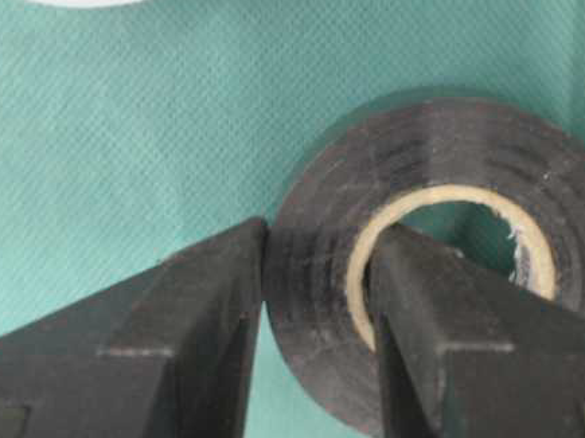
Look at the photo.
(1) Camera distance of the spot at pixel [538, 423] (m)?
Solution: 0.078 m
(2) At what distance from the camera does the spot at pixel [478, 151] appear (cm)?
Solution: 14.6 cm
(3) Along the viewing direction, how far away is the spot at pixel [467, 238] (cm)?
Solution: 17.0 cm
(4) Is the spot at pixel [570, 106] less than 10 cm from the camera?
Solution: no
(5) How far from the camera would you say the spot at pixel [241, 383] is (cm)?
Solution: 14.0 cm
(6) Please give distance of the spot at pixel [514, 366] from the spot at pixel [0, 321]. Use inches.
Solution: 5.0 in
